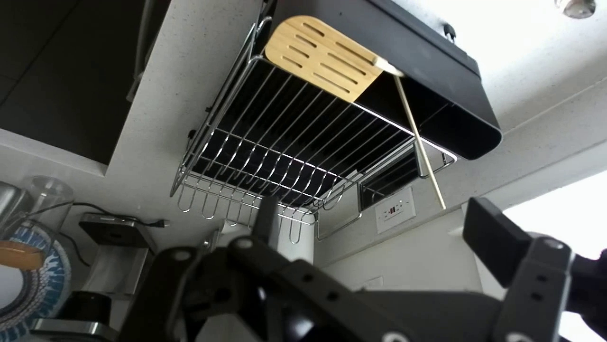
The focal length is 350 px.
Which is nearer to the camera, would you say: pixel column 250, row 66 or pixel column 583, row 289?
pixel column 583, row 289
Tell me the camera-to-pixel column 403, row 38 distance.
about 39.4 centimetres
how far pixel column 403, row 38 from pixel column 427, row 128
about 11.0 centimetres
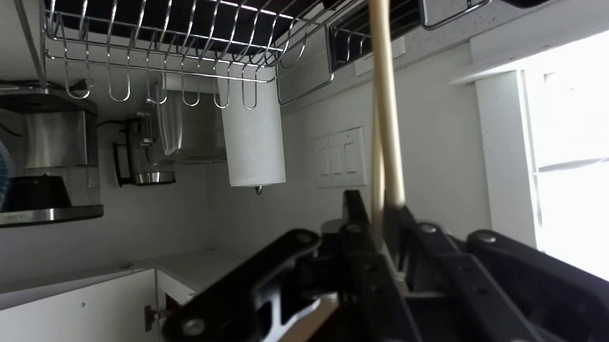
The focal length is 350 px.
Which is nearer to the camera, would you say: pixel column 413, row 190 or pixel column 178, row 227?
pixel column 413, row 190
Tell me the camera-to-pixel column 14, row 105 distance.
about 88.1 centimetres
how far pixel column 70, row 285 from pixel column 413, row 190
about 81.7 centimetres
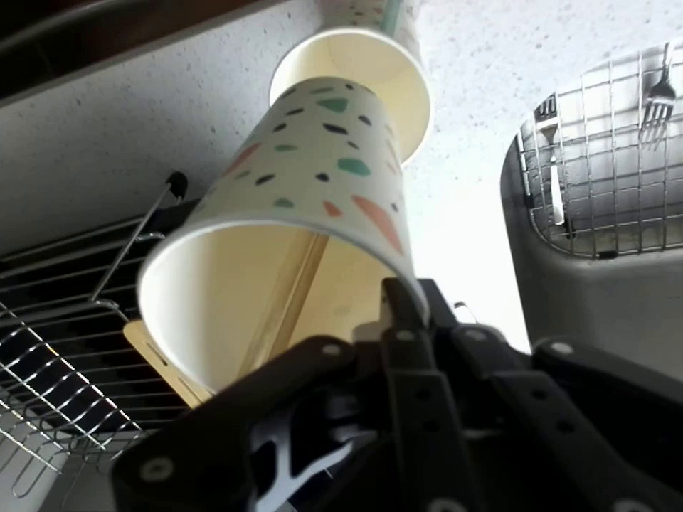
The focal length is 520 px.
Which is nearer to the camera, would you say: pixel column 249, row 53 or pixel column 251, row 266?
pixel column 251, row 266
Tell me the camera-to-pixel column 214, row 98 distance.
about 40.8 centimetres
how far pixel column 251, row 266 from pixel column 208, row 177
about 29.0 centimetres
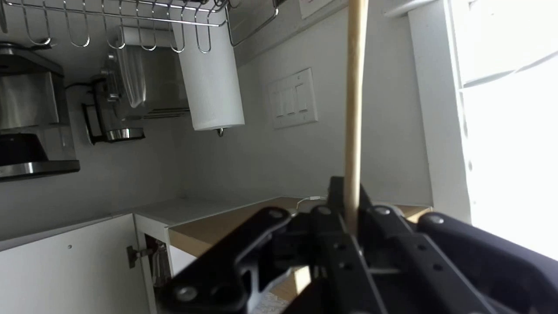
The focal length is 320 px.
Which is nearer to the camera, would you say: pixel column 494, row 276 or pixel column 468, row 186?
pixel column 494, row 276
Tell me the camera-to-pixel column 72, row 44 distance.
about 86.1 centimetres
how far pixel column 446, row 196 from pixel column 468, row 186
about 4.0 centimetres
